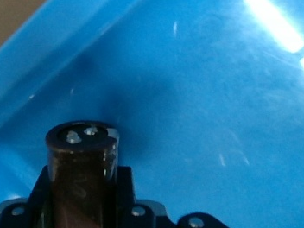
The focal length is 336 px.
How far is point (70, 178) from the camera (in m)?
0.127
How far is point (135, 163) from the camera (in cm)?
16.3
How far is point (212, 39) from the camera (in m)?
0.136
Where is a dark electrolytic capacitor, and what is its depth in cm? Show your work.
Location: (81, 185)
Edges: (52, 198), (115, 198)
Size in pixels = 115 - 52 = 63 px
Real size ≈ 2.5 cm
Depth = focal length * real size / size in pixels = 336 * 2.5 / 63 = 13.3 cm
